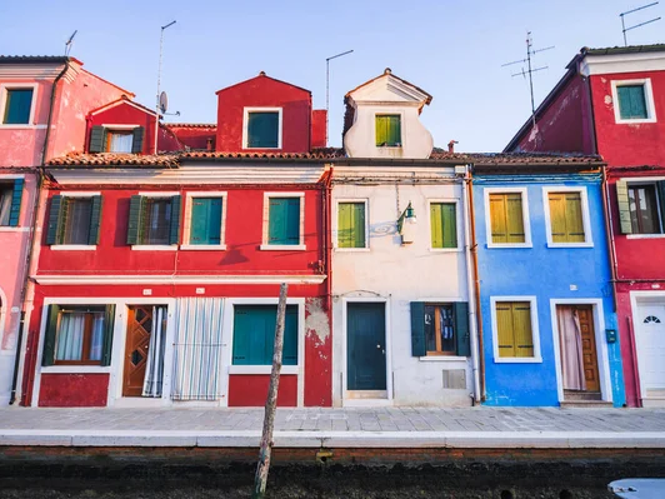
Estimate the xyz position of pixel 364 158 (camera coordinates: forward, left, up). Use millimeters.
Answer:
(12861, -915, 2618)

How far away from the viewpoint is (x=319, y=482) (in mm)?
7646

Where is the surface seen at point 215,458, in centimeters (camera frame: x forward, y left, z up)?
(782, 202, -362)

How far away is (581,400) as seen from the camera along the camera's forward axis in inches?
453

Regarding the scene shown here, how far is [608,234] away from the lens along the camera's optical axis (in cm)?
1223

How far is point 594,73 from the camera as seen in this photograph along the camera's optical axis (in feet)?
43.0

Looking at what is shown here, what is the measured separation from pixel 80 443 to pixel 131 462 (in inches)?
39.4

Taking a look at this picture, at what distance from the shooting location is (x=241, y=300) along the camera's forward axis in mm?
12160

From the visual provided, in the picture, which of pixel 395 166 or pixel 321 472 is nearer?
pixel 321 472

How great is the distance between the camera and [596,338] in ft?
39.2

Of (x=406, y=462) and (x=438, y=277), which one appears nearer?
(x=406, y=462)

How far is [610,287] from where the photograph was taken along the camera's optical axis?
39.5 ft

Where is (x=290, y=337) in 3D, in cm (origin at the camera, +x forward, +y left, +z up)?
(1215, 113, -236)

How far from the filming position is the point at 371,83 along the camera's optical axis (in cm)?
1347

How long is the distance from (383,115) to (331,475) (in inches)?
393

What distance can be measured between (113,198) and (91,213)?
28.2 inches

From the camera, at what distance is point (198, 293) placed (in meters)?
12.3

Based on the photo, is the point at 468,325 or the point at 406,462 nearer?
the point at 406,462

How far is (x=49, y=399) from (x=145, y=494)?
18.9 ft

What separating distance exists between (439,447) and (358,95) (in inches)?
390

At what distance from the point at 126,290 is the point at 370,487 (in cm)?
833
